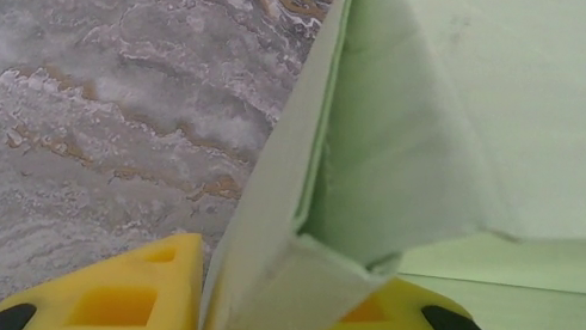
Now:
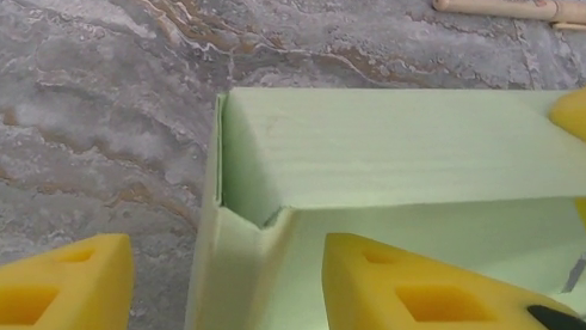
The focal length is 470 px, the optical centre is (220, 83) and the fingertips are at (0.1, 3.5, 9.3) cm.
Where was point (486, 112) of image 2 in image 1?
out of view
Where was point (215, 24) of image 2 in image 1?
out of view
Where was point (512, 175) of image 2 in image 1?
out of view
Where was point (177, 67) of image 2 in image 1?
[275, 44]
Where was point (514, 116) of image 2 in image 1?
out of view
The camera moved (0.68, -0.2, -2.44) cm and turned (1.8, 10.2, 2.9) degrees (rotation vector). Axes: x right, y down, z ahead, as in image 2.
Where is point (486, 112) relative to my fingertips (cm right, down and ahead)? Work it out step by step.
Same point in image 1: out of view, so can't triangulate
Estimated depth ≈ 11.4 cm
Right of the camera = (x - centre x) × depth / focal length = (486 - 220) × 11.4 / 470 = 6.5 cm
Down from the camera = (y - centre y) × depth / focal length = (112 - 83) × 11.4 / 470 = 0.7 cm
From the fingertips = (right, down, depth) - fingertips = (6.5, 0.7, 11.4) - (0.1, 3.5, 9.3) = (6.4, -2.8, 2.1) cm
Between the fingers? no
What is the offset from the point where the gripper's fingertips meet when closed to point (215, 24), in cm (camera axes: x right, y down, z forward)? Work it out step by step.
Same point in image 1: out of view, so can't triangulate
Estimated depth ≈ 20.5 cm
Right of the camera = (x - centre x) × depth / focal length = (215 - 220) × 20.5 / 470 = -0.2 cm
Down from the camera = (y - centre y) × depth / focal length = (24 - 83) × 20.5 / 470 = -2.6 cm
From the fingertips = (right, down, depth) - fingertips = (-0.2, -2.6, 20.5) - (0.1, 3.5, 9.3) = (-0.3, -6.1, 11.2) cm
Between the fingers? no
